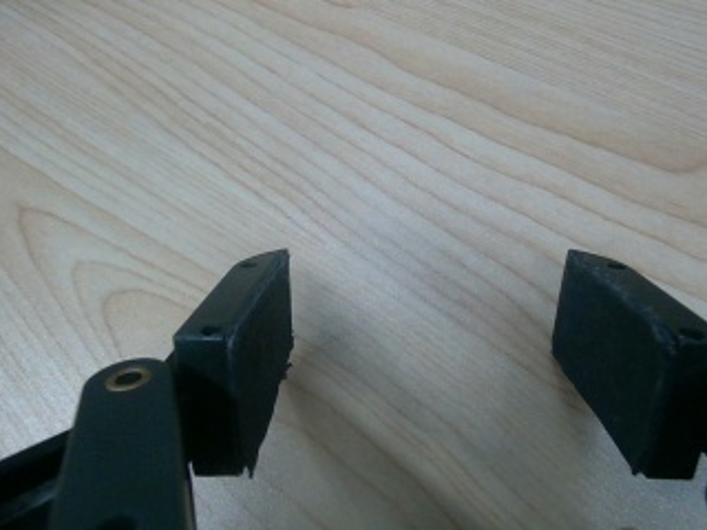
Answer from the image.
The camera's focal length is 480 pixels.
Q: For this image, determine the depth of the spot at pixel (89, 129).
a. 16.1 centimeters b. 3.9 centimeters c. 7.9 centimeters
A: a.
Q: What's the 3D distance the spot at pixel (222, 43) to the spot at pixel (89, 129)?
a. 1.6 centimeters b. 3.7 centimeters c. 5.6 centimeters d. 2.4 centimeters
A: c.
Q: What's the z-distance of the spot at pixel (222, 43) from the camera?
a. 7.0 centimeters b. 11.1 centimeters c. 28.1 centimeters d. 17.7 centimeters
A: d.
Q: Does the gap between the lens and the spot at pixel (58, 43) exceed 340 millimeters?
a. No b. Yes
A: a.
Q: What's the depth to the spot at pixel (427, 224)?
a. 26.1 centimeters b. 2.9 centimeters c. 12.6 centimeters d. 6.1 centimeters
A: c.
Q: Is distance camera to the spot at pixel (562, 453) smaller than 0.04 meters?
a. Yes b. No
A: b.
